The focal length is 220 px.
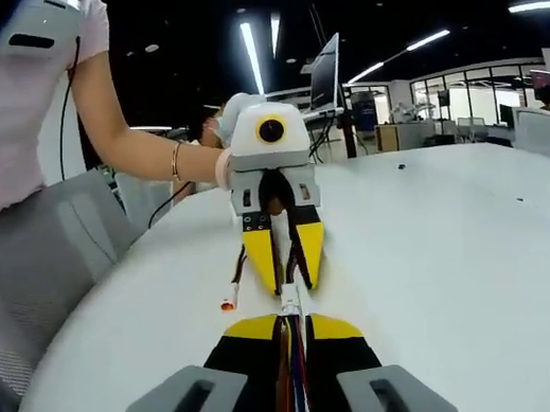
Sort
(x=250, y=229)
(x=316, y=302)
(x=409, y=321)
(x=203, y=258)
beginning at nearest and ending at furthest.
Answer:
(x=409, y=321)
(x=316, y=302)
(x=250, y=229)
(x=203, y=258)

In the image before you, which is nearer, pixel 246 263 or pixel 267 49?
pixel 246 263

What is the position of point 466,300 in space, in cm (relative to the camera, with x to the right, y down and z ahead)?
(12.1, 5.8, 9.3)

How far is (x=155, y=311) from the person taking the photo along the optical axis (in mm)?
160

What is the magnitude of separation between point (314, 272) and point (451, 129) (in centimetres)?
571.8

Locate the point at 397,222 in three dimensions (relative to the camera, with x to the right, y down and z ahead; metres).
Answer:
(0.131, 0.017, 0.214)

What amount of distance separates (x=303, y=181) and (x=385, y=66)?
6491mm

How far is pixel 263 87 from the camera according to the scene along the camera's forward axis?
5281mm

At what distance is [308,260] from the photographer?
149mm

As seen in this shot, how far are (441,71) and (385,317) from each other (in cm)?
686.7

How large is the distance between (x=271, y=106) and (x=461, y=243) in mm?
217

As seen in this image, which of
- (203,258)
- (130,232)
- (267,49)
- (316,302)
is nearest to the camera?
(316,302)

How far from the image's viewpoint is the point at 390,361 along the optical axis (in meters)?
0.081

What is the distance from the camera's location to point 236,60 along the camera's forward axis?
374.4 cm

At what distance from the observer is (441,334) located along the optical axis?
3.23 inches

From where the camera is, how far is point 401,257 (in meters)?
0.158

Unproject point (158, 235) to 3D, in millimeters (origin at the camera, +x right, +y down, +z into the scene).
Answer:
(-209, 50, 360)

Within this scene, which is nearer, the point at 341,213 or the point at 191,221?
the point at 341,213

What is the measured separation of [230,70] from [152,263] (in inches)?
194.18

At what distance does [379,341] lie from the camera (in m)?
0.095

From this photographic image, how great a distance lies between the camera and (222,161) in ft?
0.913

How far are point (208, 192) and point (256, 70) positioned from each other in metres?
4.742

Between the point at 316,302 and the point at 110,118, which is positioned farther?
the point at 110,118
